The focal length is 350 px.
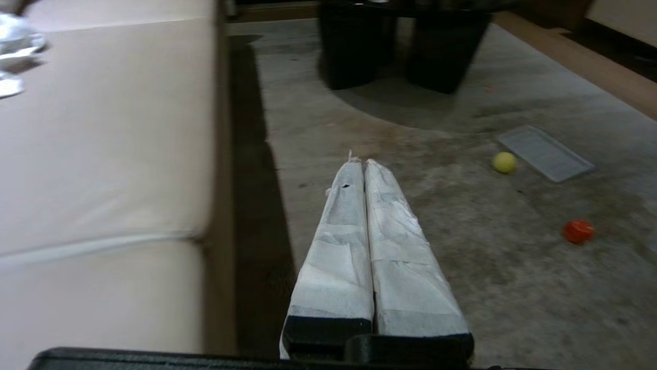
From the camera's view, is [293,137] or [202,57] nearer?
[202,57]

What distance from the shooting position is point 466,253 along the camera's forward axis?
89.4 cm

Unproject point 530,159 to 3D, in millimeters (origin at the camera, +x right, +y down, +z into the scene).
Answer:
(690, -86, 1169)

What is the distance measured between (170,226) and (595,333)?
2.935ft

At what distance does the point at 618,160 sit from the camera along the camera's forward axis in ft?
3.856

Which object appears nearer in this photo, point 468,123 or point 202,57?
point 202,57

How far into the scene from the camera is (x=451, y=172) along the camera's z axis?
44.14 inches

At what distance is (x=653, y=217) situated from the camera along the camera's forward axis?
990 millimetres

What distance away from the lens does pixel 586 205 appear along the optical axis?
3.344 feet

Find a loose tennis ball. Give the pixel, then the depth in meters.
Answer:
(504,162), 1.088 meters

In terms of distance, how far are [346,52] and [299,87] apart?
0.265 metres

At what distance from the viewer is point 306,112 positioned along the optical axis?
1361 mm

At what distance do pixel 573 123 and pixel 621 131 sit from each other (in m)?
0.171

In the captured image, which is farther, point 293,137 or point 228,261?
point 293,137

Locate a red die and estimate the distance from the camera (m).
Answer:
[578, 231], 0.894 m

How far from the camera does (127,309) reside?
0.322 meters

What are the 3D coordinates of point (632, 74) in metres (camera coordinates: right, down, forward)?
(1.484, -0.540, 1.670)

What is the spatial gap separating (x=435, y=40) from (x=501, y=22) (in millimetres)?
1118

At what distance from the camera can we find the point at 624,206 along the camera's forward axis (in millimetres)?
1023
